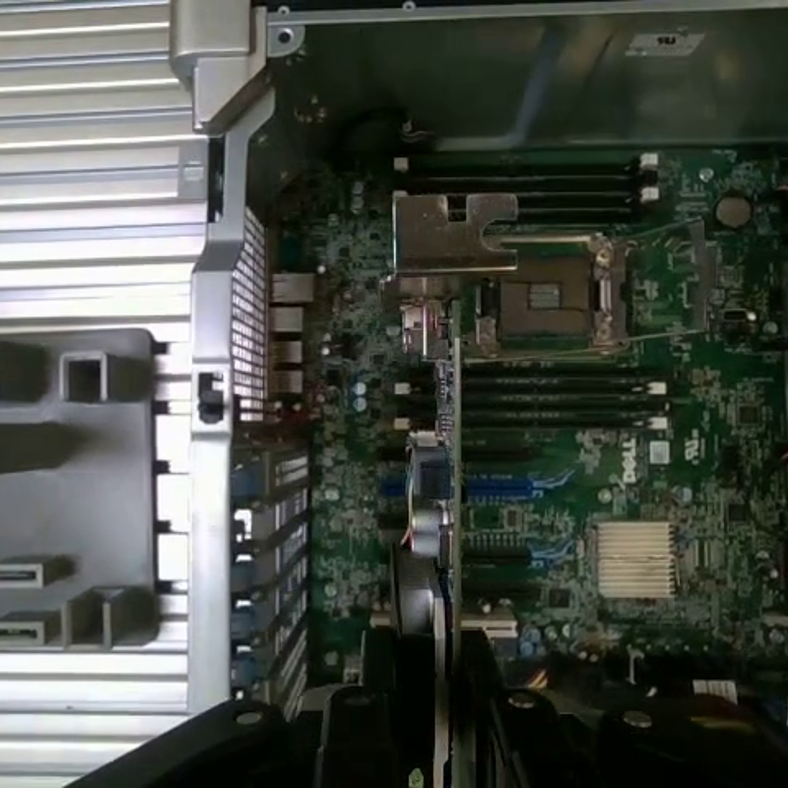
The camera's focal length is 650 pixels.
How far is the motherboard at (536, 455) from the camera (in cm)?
39.4
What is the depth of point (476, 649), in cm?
12.2
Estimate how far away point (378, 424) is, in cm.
39.8
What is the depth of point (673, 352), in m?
0.39
